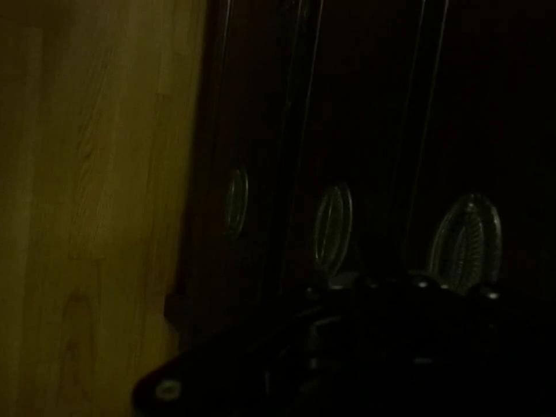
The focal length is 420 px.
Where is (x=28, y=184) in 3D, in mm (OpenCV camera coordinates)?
(-390, -38, 687)

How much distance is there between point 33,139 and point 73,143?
5.6 centimetres

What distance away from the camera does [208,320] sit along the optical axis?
0.664 m

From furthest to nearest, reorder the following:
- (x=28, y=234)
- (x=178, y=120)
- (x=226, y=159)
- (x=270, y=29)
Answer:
1. (x=178, y=120)
2. (x=28, y=234)
3. (x=226, y=159)
4. (x=270, y=29)

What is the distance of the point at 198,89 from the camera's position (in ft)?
2.636

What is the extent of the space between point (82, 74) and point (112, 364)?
52.1 centimetres

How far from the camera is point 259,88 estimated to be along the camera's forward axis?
1.873ft

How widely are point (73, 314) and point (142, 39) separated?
489mm

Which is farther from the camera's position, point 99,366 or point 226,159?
point 99,366

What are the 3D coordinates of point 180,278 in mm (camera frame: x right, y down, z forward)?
(-188, 136, 832)

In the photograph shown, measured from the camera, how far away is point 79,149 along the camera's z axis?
71.8cm

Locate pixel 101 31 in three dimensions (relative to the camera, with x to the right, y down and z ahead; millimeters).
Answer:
(-285, -287, 705)

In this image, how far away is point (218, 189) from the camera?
25.69 inches

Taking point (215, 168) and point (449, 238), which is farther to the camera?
point (215, 168)

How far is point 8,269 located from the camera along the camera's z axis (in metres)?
0.692

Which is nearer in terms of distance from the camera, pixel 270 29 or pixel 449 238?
pixel 449 238

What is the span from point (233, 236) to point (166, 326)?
14.17 inches

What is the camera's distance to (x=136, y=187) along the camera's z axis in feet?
2.552

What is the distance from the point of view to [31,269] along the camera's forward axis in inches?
27.95

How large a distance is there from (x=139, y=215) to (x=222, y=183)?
0.228 m

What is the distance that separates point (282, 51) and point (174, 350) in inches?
24.88

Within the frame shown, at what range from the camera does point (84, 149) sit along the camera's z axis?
0.722 meters

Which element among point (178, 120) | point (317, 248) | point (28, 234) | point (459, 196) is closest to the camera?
point (459, 196)
